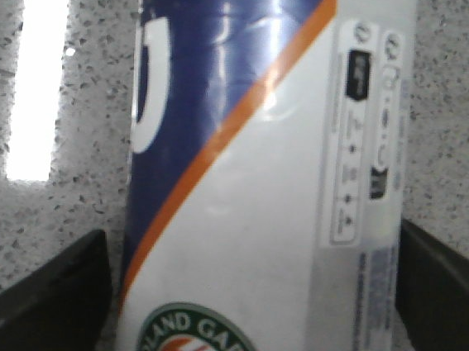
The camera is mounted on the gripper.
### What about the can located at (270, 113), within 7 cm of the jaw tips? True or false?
true

